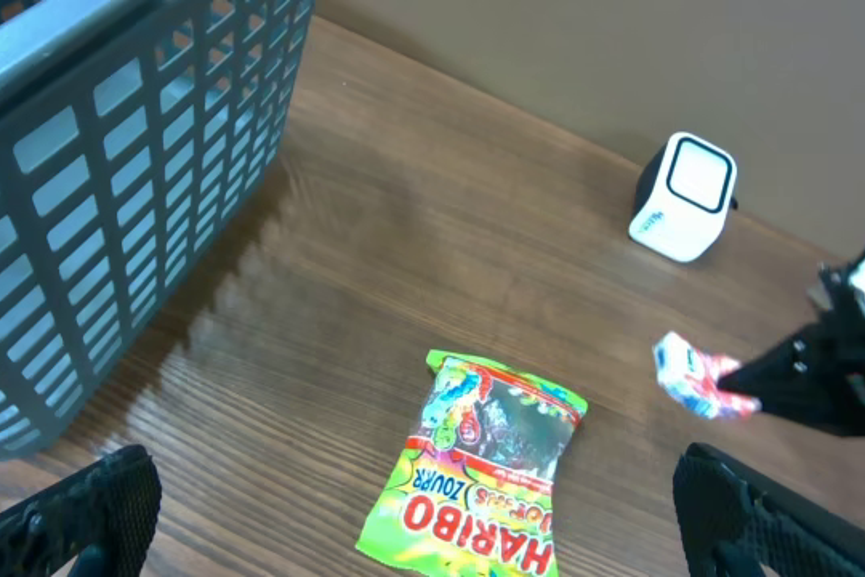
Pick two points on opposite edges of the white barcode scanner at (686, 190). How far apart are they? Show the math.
True size ≈ 14.0 cm
Endpoints: (657, 251), (710, 143)
Size in pixels = √((710 - 657)² + (251 - 143)²) = 120 px
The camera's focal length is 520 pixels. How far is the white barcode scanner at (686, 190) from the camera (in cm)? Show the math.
Depth = focal length × true size / size in pixels = 520 × 14.0 / 120 = 60.7 cm
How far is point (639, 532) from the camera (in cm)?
41.1
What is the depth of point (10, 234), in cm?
18.3
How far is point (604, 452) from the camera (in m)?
0.442
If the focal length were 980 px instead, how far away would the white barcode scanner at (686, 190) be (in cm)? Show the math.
Depth = focal length × true size / size in pixels = 980 × 14.0 / 120 = 114.3 cm
